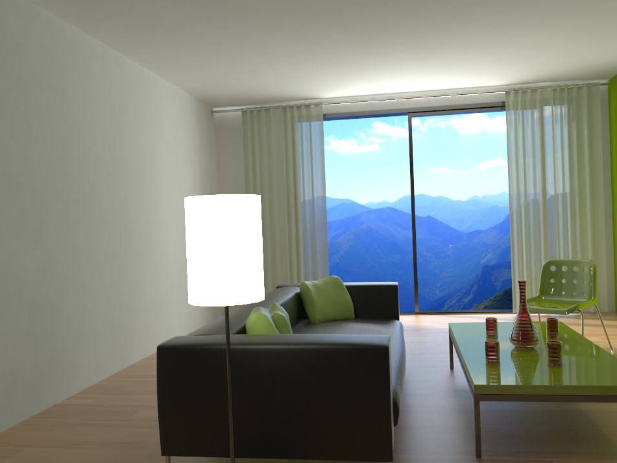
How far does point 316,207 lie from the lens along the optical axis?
22.7 ft

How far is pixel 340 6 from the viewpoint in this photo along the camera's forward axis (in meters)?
4.00

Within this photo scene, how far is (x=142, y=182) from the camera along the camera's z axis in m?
5.21

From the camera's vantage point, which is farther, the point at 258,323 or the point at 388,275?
the point at 388,275

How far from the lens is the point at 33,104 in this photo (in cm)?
373

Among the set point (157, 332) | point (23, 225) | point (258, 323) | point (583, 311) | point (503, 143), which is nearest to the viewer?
point (258, 323)

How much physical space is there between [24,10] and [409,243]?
10.3 metres

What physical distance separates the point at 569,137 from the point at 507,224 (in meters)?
6.22

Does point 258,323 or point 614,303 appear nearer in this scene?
point 258,323

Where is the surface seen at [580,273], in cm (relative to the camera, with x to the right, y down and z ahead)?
(223, 34, 469)

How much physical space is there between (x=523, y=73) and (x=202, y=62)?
3336 millimetres

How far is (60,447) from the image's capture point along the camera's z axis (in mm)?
3059

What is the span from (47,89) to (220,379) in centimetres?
253

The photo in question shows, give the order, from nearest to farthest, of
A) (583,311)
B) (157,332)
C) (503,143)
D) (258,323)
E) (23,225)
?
(258,323), (23,225), (157,332), (583,311), (503,143)

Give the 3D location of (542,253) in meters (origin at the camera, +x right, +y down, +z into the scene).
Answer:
(2.66, 0.25, 6.53)

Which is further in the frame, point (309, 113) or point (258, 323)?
point (309, 113)

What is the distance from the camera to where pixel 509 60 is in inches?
217

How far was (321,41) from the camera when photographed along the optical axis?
187 inches

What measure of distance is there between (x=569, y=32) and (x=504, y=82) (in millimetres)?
1691

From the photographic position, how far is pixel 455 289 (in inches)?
505

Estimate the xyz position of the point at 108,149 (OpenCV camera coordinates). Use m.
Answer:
(-1.61, -0.66, 4.63)

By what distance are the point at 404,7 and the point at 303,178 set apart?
315 centimetres

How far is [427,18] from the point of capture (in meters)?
4.29
